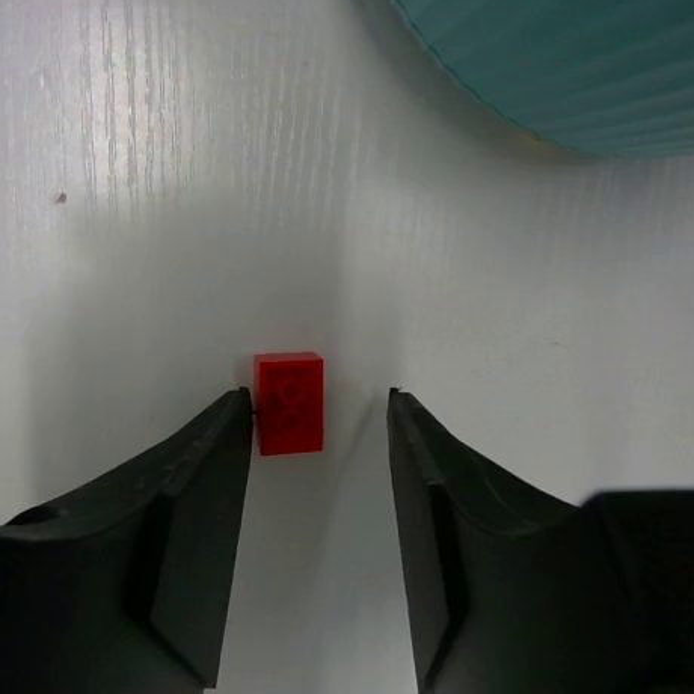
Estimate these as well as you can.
> To reach the teal bowl at [607, 61] in this image, which way should the red lego at [288, 380] go vertically?
up
> relative to the camera, is the teal bowl at [607, 61] farther or closer than the red lego at [288, 380]?
closer
> Determine whether the teal bowl at [607, 61] must be displaced right or left in the image frame to align with the gripper.
left
> To get the red lego at [288, 380] over to the teal bowl at [607, 61], would it have to go right or left in the image?
right
